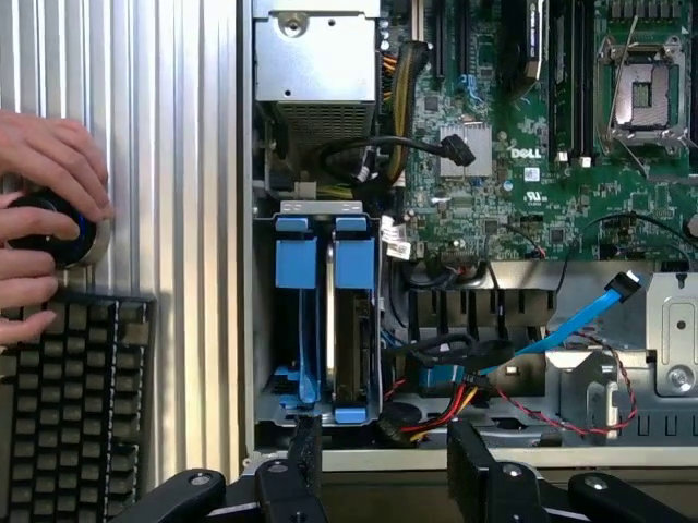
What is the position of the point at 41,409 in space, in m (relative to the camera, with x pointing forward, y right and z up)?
(0.358, -0.258, -0.120)

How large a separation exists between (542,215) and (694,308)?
130mm

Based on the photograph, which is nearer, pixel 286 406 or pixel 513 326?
pixel 286 406

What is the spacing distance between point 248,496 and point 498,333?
0.242 metres

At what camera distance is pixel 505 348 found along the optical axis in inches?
9.54

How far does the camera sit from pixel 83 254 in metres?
0.369

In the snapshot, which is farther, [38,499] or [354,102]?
[38,499]

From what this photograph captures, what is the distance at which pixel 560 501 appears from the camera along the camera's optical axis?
9.2 cm

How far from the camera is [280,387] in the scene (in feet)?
0.906

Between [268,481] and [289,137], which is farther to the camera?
[289,137]

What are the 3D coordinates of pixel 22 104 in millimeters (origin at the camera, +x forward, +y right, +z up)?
(388, -298, 149)

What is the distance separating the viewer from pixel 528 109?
372 millimetres

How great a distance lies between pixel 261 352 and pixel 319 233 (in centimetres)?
8.8

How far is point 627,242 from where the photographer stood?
37.4 centimetres

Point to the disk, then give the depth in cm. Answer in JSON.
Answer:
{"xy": [353, 338], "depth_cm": 24.0}

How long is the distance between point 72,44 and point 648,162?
529 millimetres

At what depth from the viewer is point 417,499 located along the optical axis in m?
0.224

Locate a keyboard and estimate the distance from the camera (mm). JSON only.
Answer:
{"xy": [64, 415], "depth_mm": 357}

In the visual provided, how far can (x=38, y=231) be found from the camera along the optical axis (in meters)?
0.307
